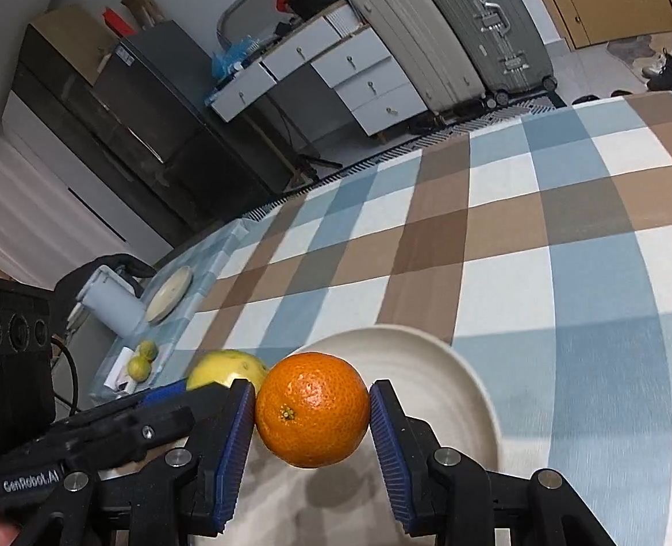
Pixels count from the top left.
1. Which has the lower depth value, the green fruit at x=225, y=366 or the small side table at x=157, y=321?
the green fruit
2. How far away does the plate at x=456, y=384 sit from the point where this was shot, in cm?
17.5 cm
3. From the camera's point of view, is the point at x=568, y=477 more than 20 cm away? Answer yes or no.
no
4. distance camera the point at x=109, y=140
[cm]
232.4 cm
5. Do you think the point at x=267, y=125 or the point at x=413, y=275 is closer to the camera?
the point at x=413, y=275
